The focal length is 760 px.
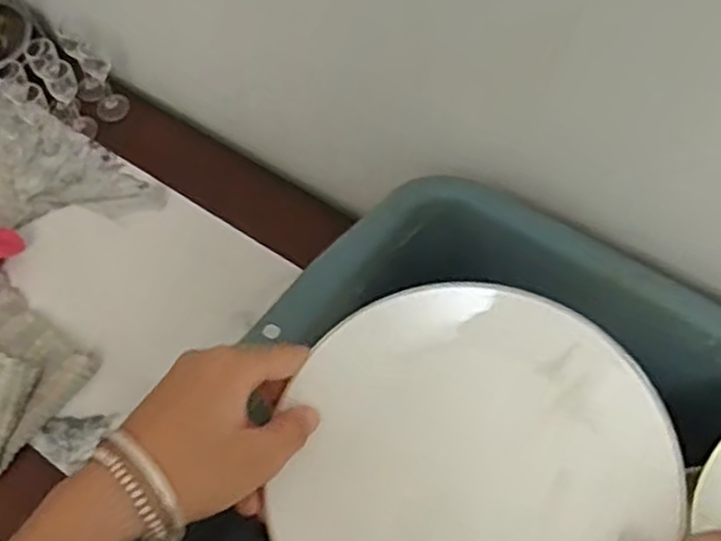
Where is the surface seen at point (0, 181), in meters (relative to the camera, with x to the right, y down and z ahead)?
(-0.375, -0.093, 0.766)

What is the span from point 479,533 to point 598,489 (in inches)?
2.27

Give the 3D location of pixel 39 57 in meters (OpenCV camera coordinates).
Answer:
(-0.324, -0.214, 0.758)

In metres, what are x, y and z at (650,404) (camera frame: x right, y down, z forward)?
(0.132, 0.063, 0.361)

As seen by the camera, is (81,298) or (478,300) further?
(81,298)

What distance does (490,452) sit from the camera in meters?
0.362

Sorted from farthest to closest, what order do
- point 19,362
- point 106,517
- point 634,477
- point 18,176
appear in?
point 18,176, point 19,362, point 634,477, point 106,517

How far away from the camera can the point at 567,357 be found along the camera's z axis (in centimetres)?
36.9

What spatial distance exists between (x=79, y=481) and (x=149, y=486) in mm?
30

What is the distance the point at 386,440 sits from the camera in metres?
0.364

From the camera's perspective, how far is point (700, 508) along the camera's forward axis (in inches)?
19.12

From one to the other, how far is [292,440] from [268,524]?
45 millimetres

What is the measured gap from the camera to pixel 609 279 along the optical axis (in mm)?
543

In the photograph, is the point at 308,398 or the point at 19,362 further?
the point at 19,362

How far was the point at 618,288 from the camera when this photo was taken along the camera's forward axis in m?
0.541

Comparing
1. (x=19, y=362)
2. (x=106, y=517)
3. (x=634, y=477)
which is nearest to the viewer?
(x=106, y=517)

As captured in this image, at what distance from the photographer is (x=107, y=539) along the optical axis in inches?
10.92

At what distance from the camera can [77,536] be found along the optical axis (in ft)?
0.898

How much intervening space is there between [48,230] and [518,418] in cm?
54.0

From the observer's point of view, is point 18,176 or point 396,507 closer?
point 396,507

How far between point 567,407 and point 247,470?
0.156m

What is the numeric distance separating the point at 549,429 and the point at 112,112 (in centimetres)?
62.5

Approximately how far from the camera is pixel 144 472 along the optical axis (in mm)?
287
